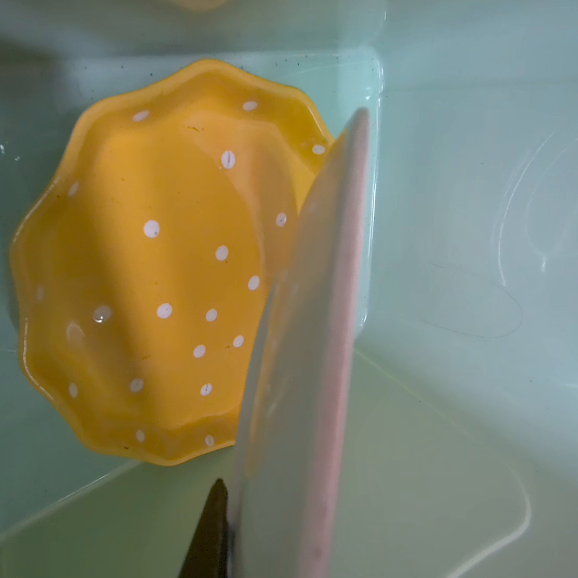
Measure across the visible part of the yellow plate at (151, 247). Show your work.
Physical span ≈ 17.0 cm
Edges: (88, 446), (215, 61)
Span in pixels = √((215 − 88)² + (446 − 61)²) = 405 px
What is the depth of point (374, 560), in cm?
16.9
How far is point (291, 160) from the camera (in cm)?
19.0
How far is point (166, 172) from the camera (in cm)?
15.8
